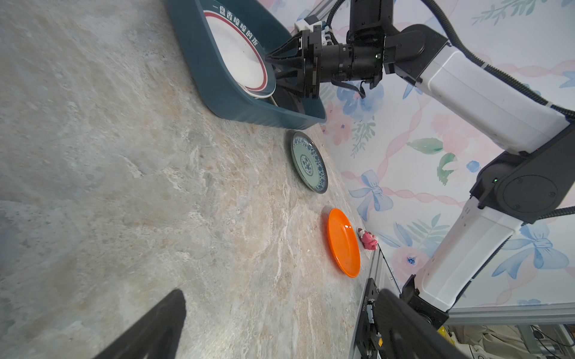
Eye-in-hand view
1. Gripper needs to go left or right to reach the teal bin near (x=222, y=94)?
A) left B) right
A) left
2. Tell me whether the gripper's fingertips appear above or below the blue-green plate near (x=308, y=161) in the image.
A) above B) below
B) below
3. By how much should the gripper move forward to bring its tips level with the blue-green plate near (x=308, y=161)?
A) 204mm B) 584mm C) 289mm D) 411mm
D) 411mm
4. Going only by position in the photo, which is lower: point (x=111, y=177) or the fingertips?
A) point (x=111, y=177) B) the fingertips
B) the fingertips
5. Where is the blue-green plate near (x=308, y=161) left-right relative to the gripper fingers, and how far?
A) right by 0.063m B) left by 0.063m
A) right by 0.063m
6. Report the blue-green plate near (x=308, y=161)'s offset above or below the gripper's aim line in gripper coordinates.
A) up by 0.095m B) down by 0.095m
B) down by 0.095m
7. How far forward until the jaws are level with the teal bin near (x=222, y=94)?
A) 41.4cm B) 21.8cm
B) 21.8cm
